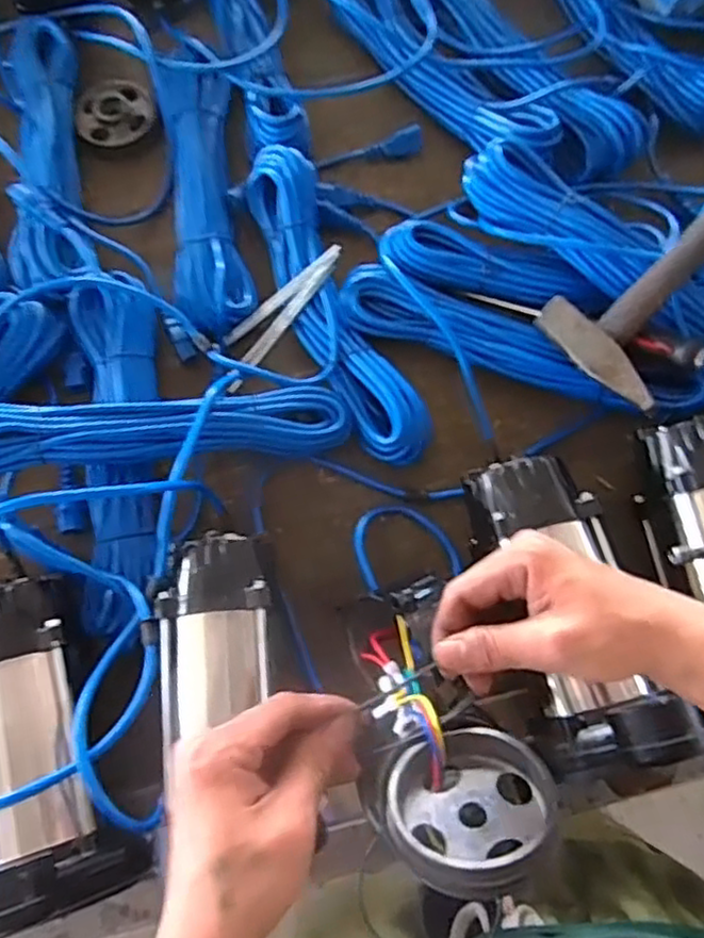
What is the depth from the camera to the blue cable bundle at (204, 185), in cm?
72.5
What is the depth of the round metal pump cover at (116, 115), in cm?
77.5
